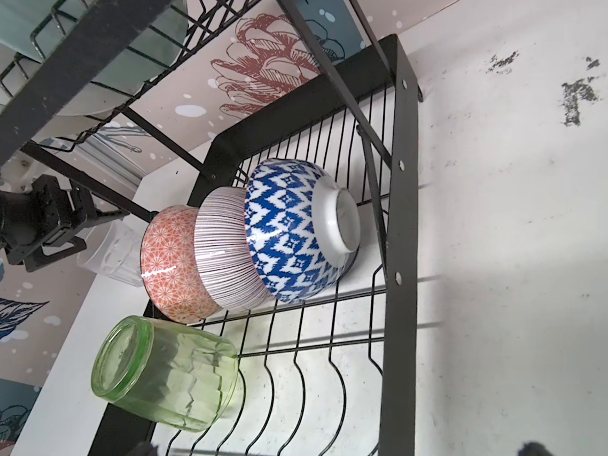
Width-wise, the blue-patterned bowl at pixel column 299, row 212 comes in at 88 mm.
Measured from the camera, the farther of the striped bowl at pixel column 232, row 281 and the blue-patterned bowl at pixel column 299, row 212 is the striped bowl.
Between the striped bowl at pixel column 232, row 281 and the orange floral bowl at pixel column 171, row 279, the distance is 69 mm.
